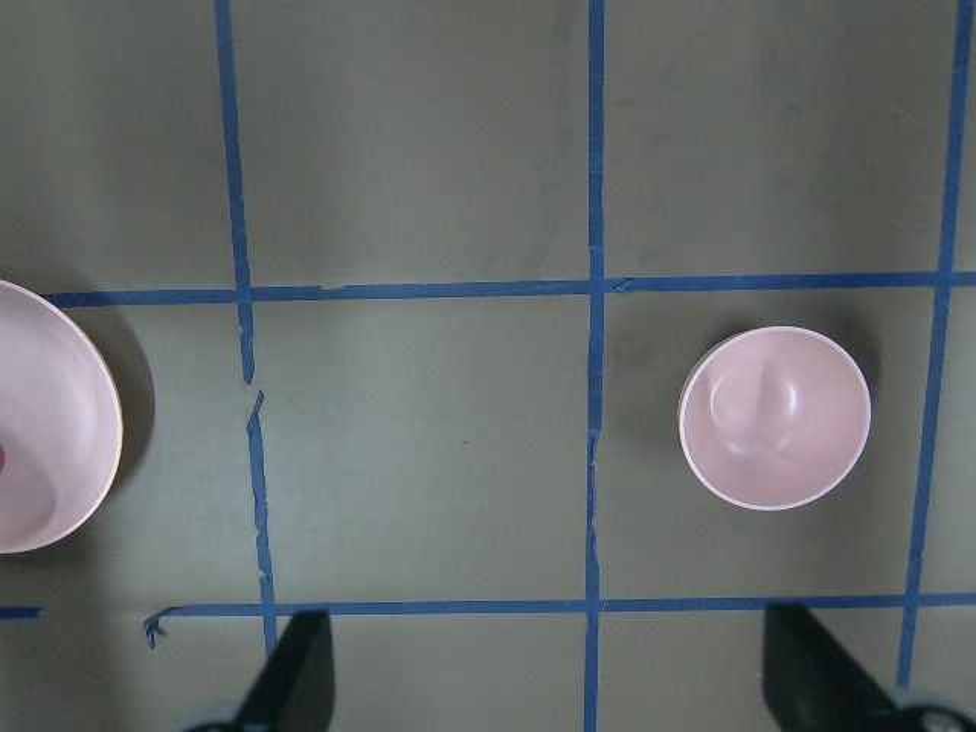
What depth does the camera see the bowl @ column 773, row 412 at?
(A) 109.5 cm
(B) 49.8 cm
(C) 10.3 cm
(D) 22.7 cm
B
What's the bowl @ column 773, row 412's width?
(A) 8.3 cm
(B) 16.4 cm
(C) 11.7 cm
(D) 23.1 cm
C
